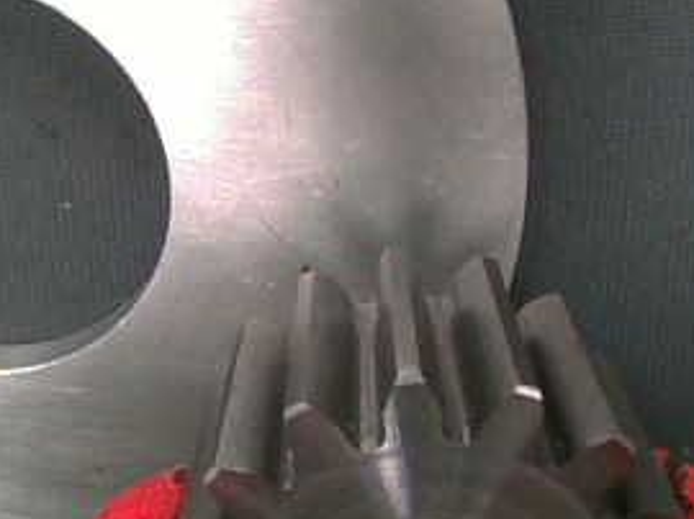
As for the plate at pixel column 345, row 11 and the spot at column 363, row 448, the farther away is the plate at pixel column 345, row 11.
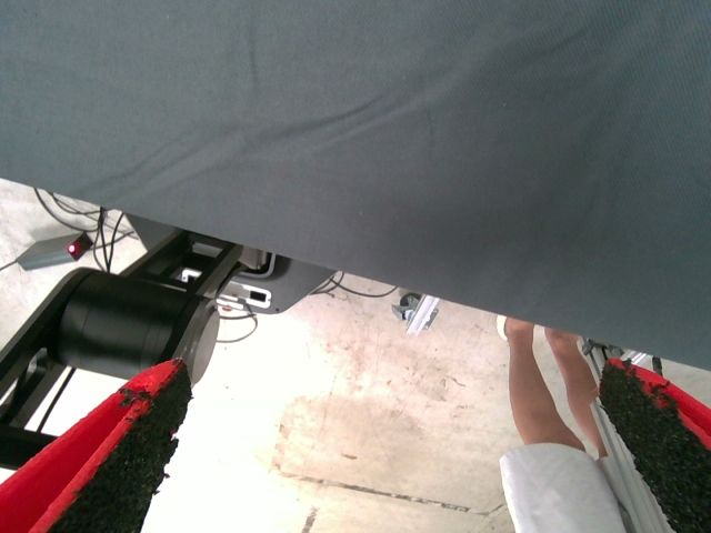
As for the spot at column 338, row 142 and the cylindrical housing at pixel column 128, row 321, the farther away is the cylindrical housing at pixel column 128, row 321.
